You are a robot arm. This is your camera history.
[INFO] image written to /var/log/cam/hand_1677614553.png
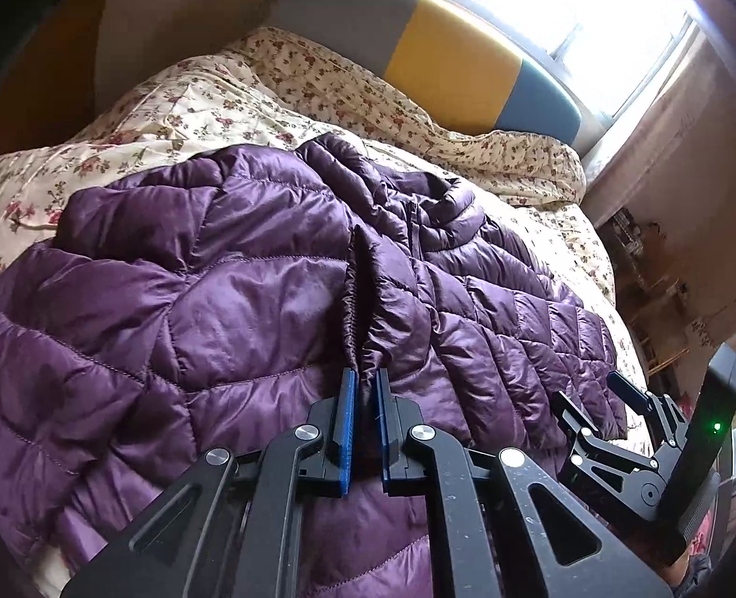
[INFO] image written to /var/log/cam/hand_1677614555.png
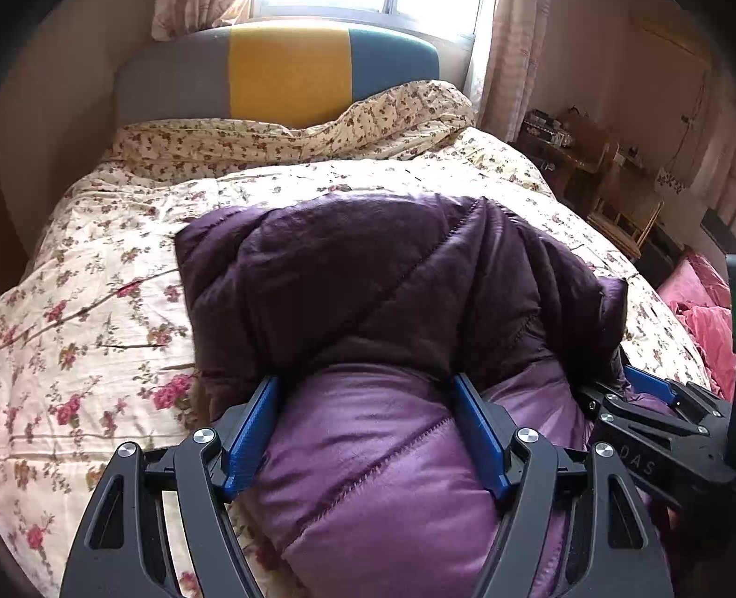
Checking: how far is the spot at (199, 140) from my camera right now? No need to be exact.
approximately 61 cm
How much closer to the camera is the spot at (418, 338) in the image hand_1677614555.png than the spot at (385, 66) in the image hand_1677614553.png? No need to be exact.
47 cm
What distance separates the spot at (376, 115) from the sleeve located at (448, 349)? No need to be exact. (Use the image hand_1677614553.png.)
approximately 72 cm
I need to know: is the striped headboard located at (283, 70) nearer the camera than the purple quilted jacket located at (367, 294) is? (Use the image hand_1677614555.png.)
no
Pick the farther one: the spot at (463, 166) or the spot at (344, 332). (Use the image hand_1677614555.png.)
the spot at (463, 166)
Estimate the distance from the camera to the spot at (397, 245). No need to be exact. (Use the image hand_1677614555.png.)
approximately 11 cm
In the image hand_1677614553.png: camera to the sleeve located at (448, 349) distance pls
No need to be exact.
approximately 15 cm
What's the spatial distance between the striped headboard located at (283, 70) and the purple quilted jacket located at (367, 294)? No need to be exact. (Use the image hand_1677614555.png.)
approximately 89 cm
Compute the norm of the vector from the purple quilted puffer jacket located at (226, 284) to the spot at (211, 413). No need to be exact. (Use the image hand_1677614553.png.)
approximately 6 cm
